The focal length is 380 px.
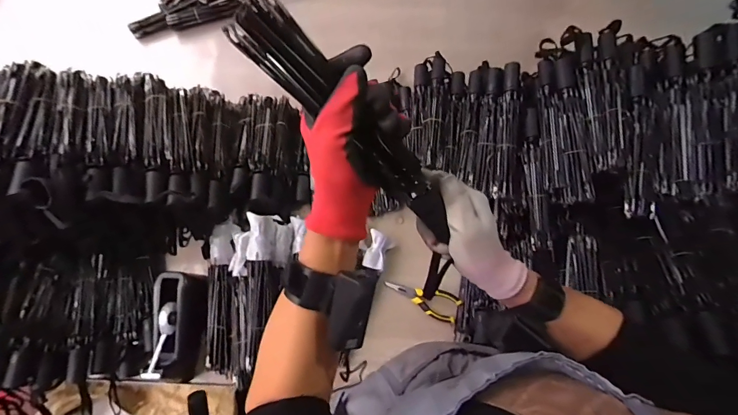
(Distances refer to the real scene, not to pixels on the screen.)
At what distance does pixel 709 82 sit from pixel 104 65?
50.06 inches

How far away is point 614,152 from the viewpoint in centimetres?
64.6

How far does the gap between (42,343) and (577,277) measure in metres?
0.980

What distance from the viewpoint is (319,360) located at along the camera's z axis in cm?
34.2

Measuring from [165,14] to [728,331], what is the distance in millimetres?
1320

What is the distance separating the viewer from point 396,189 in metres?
0.347

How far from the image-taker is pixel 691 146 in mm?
628

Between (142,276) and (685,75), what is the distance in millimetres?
1074

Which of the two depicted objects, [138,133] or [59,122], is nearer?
[59,122]

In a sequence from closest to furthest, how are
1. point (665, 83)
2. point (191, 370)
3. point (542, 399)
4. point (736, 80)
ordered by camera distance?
point (542, 399)
point (736, 80)
point (665, 83)
point (191, 370)

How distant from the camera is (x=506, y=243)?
77.5 cm

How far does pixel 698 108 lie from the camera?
2.034 feet

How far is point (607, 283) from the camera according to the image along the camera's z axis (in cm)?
63.5

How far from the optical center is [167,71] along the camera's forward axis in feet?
3.232

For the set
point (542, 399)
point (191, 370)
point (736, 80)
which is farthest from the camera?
point (191, 370)

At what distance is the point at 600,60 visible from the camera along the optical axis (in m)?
0.707

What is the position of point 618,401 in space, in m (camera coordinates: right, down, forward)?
(0.185, 0.144, 0.278)

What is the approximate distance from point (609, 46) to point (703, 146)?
24.5cm

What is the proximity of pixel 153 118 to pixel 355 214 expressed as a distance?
0.592 metres

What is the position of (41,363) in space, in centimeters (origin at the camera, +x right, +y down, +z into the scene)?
(-60.3, 28.8, 69.2)

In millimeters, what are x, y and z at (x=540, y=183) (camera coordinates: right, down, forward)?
(321, -45, 702)

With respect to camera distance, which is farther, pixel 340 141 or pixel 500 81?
pixel 500 81
